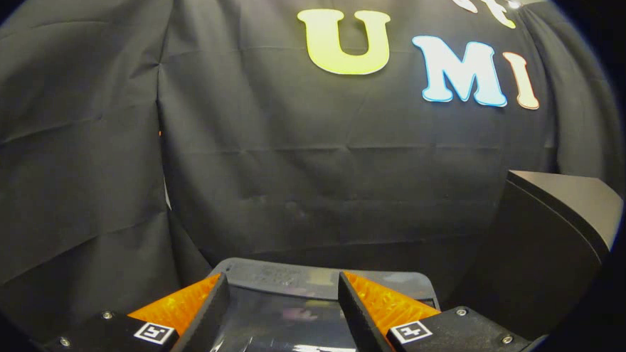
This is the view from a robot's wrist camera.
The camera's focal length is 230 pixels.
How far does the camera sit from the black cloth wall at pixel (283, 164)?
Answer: approx. 23 in
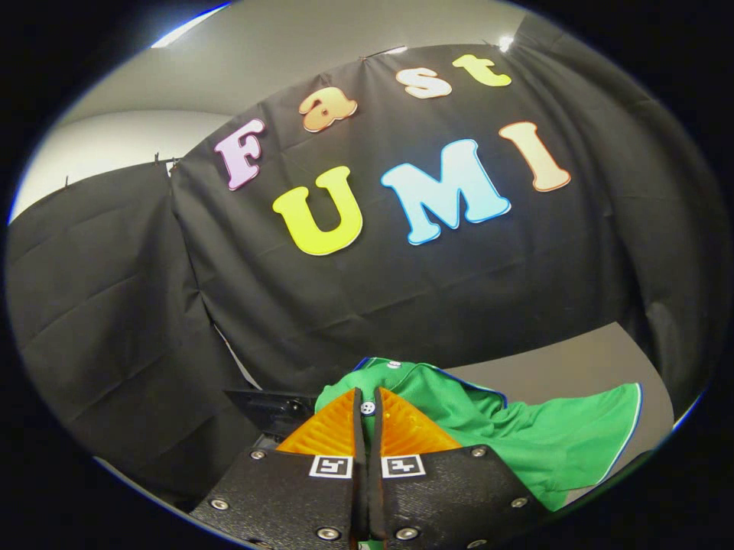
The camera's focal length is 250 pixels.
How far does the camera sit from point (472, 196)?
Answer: approx. 28 in
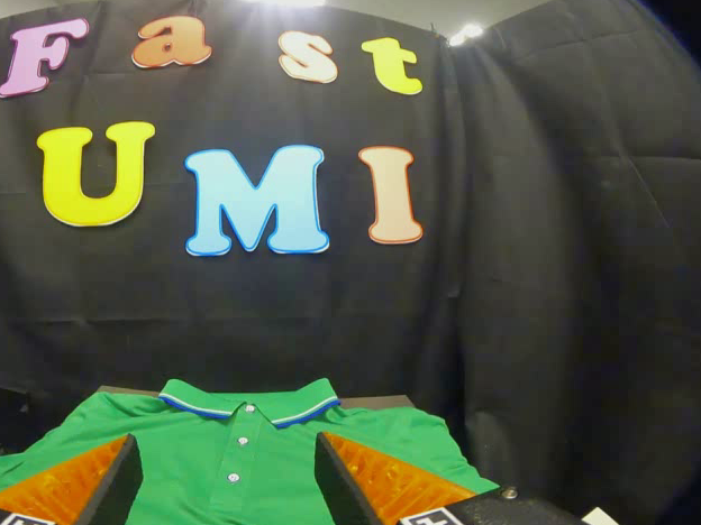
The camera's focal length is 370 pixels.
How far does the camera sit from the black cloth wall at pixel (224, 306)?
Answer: approx. 34 in
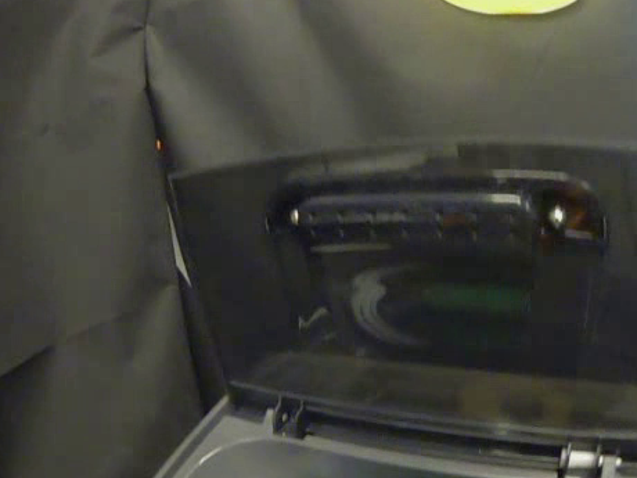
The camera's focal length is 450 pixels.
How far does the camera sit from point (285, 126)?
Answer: approx. 30 in
